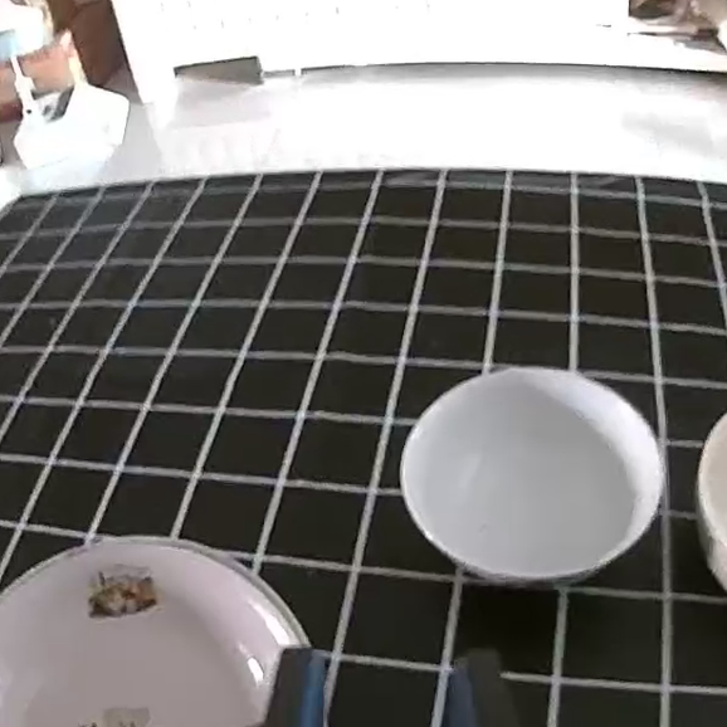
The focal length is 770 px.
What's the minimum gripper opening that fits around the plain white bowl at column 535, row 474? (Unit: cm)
11.8 cm
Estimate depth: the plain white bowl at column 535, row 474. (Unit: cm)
36.8 cm
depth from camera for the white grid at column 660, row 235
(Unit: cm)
50.4 cm
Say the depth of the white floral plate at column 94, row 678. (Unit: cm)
32.5 cm
